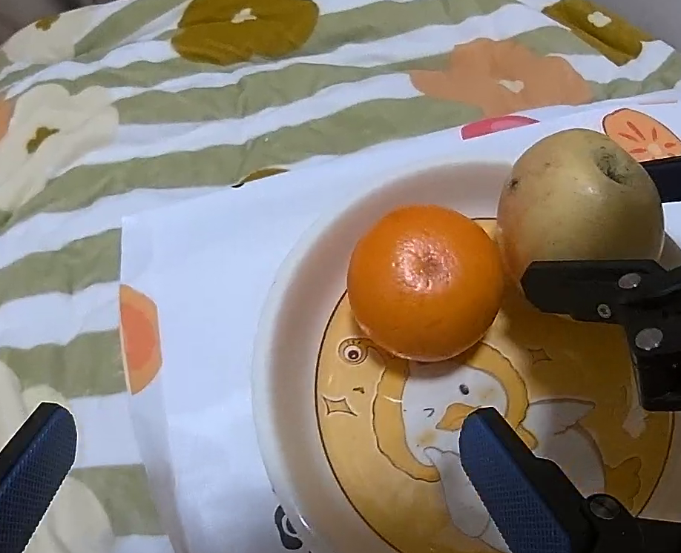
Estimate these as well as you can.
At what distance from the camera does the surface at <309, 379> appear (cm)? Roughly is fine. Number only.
17
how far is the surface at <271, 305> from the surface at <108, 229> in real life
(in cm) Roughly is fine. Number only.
41
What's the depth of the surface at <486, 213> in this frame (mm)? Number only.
212
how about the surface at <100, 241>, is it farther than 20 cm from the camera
Yes
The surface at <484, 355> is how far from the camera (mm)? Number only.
179
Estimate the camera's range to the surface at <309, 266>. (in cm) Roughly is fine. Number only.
18
